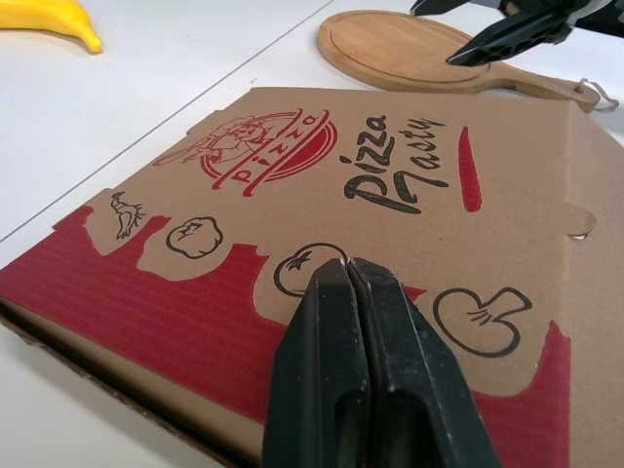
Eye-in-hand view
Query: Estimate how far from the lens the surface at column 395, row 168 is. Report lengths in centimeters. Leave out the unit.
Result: 15.1
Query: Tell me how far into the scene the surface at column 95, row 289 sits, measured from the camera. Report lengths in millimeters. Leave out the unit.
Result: 126
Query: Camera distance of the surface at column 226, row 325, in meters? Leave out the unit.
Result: 0.108
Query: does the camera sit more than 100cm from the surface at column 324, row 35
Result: Nope.
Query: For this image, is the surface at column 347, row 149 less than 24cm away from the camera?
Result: Yep.
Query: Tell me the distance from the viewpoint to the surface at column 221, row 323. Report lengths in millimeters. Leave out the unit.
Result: 108
